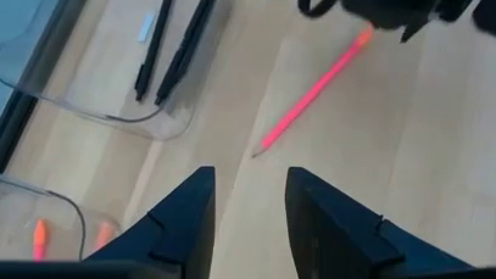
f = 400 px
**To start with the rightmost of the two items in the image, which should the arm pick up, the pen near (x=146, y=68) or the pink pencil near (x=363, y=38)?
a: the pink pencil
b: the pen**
a

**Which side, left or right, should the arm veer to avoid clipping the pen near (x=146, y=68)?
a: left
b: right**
b

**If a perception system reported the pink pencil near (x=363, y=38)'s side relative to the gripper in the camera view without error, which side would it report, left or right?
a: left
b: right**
b

